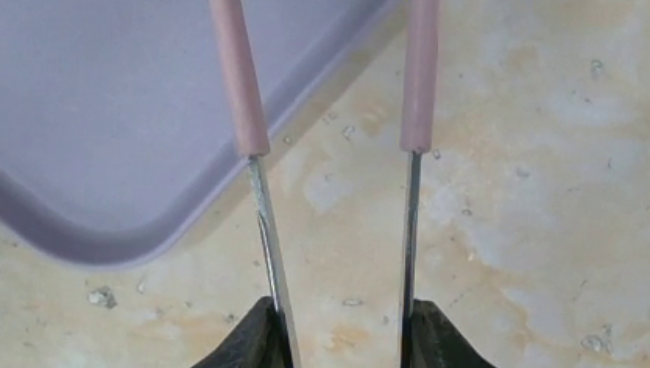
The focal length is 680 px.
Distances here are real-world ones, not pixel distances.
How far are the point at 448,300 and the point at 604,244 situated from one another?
5.5 cm

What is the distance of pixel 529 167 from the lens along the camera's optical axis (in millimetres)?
211

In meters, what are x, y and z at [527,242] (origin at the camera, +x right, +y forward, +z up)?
(0.067, 0.219, -0.019)

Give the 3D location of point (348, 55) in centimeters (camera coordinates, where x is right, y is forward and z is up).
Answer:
(0.7, 20.1, 3.8)

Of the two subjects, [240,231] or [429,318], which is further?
[240,231]

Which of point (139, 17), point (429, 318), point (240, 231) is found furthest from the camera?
point (240, 231)

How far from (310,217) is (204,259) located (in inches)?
1.52

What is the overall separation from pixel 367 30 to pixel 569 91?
0.213 ft

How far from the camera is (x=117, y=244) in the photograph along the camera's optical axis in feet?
0.736

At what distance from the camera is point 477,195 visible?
0.215 m

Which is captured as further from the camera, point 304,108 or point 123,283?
point 123,283

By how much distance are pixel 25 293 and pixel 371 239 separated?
0.119m

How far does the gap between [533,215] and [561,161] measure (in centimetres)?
2.0

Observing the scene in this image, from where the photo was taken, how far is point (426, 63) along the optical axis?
0.191m

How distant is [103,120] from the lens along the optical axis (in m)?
0.212

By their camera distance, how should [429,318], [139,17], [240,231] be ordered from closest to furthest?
[429,318] < [139,17] < [240,231]

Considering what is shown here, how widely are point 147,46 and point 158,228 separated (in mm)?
58

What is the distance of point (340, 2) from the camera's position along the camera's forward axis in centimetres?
19.8

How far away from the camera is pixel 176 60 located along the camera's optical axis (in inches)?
8.08

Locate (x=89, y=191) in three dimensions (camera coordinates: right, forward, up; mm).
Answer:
(-74, 219, -2)

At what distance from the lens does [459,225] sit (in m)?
0.219

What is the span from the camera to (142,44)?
205mm

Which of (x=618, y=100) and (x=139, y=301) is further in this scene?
(x=139, y=301)
